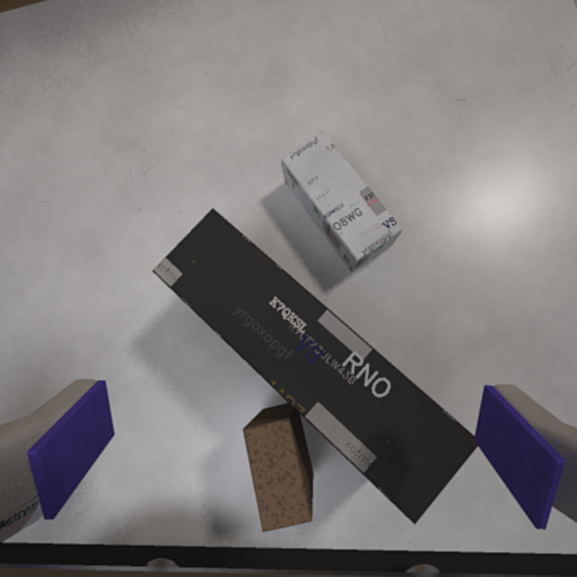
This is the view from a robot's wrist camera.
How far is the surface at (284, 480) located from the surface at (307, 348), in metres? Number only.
0.05

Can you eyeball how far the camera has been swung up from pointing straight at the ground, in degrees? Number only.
12

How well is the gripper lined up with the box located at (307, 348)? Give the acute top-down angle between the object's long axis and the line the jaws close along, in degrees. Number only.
42

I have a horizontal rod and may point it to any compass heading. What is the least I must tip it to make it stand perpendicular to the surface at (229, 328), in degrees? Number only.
90

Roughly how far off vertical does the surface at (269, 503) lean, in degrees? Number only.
90

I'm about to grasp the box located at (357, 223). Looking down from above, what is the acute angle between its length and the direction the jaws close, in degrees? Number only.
56

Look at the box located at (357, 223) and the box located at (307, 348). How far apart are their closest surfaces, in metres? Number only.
0.03

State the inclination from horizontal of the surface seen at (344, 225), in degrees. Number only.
0

